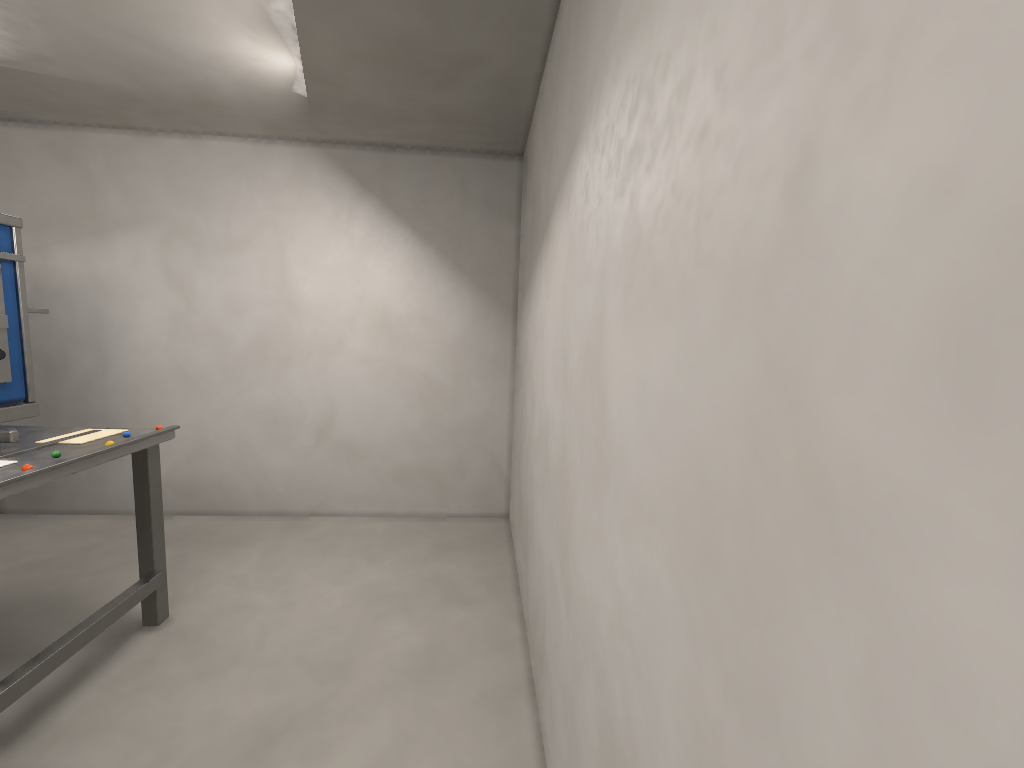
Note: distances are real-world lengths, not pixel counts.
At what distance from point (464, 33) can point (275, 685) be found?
254.7cm

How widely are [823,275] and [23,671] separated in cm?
220.4

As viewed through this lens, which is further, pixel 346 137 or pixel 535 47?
pixel 346 137

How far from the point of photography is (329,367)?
2938 millimetres

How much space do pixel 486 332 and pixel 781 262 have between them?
266.7cm

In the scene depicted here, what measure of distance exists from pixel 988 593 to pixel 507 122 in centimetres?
269.1

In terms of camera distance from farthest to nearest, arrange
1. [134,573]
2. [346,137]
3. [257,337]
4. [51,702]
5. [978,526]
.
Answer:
[257,337]
[346,137]
[134,573]
[51,702]
[978,526]

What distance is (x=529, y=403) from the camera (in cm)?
210.7

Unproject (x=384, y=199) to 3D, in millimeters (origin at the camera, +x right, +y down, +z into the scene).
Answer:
(-818, -1184, 2835)

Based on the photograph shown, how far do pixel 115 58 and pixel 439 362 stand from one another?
2.080m

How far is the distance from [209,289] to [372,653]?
241.5 cm

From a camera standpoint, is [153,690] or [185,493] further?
[185,493]

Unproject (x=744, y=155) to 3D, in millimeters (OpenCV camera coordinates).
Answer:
(216, -212, 410)

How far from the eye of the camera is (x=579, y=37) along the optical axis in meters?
1.182

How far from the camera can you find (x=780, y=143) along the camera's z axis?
1.182 feet

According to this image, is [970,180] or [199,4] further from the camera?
[199,4]

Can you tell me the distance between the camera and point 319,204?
9.226 feet

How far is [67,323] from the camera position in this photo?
2.795 meters

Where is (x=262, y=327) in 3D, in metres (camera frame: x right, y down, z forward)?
(-1.625, -0.368, 2.878)

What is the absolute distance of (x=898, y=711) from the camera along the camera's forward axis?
247mm

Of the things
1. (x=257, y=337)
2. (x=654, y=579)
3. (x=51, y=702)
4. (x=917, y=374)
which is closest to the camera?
(x=917, y=374)

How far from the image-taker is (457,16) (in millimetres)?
1608

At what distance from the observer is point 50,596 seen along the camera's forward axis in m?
2.080
